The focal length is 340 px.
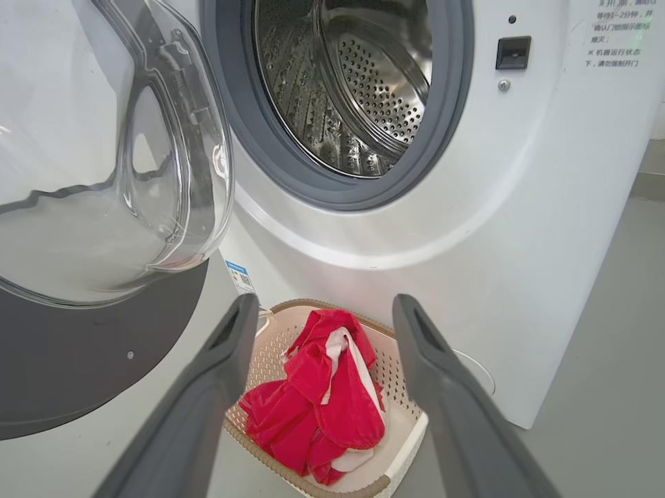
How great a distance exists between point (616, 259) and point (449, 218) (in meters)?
0.628

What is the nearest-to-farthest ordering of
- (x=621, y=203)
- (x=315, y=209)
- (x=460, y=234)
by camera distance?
(x=621, y=203)
(x=460, y=234)
(x=315, y=209)

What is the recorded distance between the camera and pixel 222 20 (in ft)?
1.407

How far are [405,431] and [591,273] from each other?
0.310 metres

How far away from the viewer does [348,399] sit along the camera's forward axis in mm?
439

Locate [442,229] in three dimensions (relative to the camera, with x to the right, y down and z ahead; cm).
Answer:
(12.0, -2.1, 38.2)

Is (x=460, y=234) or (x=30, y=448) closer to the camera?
(x=460, y=234)

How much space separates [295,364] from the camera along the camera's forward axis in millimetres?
448

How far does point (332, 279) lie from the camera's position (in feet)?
1.722

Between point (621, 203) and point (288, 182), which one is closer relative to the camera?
point (621, 203)

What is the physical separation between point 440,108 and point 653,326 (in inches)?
24.17

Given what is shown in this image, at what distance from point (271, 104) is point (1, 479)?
2.586 ft

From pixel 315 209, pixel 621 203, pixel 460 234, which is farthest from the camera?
pixel 315 209

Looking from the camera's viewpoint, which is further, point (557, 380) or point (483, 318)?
point (557, 380)

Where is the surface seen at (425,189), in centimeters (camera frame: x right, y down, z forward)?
(10.0, -6.4, 37.9)

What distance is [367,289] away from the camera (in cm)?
48.8

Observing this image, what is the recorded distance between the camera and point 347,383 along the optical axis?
0.445 meters

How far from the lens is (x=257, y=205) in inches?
21.96

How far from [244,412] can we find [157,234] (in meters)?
0.340

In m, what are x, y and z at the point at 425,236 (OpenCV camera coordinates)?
(0.108, -0.014, 0.404)

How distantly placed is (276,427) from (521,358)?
1.079ft

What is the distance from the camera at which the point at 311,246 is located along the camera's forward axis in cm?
52.8

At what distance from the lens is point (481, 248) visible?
35.1 cm
